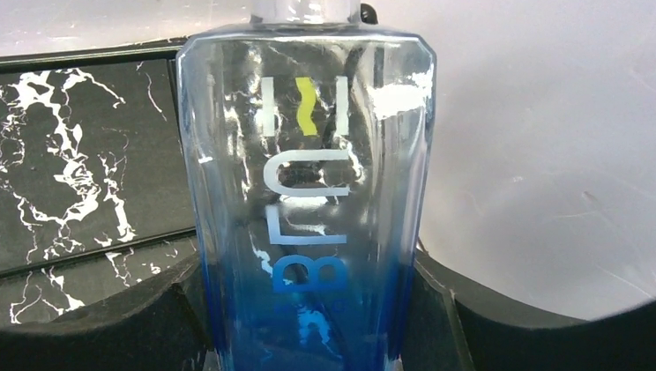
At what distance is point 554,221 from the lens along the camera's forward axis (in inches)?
9.93

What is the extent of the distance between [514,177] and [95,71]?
1.171 ft

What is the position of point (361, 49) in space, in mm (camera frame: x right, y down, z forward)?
(8, -35, 101)

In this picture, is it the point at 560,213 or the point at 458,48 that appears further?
the point at 458,48

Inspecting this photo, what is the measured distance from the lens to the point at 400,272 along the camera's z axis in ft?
0.418

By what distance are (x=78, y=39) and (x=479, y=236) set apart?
1.276 ft

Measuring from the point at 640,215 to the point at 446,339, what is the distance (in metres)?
0.183

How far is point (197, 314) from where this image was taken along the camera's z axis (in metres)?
0.108

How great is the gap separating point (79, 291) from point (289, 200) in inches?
9.11

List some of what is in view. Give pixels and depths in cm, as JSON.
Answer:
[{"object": "blue bottle", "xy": [307, 201], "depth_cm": 11.2}]

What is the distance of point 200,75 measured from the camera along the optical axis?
10.0 centimetres

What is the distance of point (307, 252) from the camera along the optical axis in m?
0.117

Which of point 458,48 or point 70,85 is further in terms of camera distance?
point 70,85

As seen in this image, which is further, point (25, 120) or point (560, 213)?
point (25, 120)

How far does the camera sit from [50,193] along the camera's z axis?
0.918 feet

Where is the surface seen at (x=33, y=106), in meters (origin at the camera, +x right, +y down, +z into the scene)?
(-0.244, -0.066, 0.305)

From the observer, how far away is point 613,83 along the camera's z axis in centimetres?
20.2

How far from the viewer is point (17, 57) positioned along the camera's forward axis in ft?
1.042
